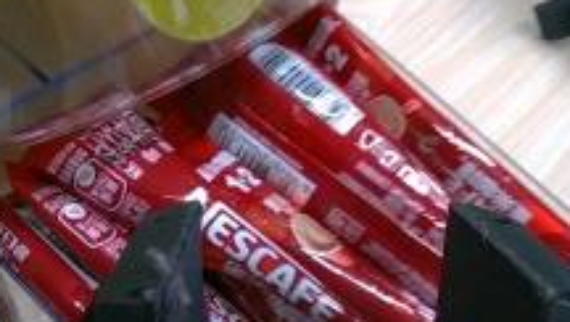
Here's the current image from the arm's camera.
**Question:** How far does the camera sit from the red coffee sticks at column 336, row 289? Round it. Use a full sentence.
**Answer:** In this image, the depth of the red coffee sticks at column 336, row 289 is roughly 12 cm.

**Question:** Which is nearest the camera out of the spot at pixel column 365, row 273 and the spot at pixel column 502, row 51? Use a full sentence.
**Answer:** In the comparison between the spot at pixel column 365, row 273 and the spot at pixel column 502, row 51, the closer to the camera is the spot at pixel column 365, row 273.

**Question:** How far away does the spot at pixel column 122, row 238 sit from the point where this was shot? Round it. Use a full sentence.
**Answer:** From the lens, the spot at pixel column 122, row 238 is about 12 cm away.

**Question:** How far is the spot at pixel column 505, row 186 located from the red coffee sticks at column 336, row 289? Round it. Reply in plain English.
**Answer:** Straight-line distance, the spot at pixel column 505, row 186 to the red coffee sticks at column 336, row 289: 7 cm.

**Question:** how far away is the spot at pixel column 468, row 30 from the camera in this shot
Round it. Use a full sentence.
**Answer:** The spot at pixel column 468, row 30 is at a depth of 35 cm.

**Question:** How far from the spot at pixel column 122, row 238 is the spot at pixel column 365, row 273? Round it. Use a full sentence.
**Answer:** The actual distance between the spot at pixel column 365, row 273 and the spot at pixel column 122, row 238 is close to 5 cm.

